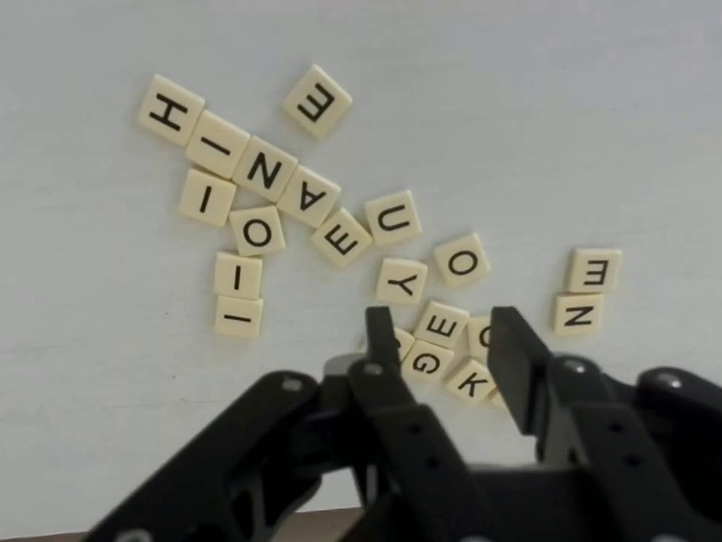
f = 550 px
For a 30 millimetres opening, is the tile at 317,104 narrow enough?
=> Yes
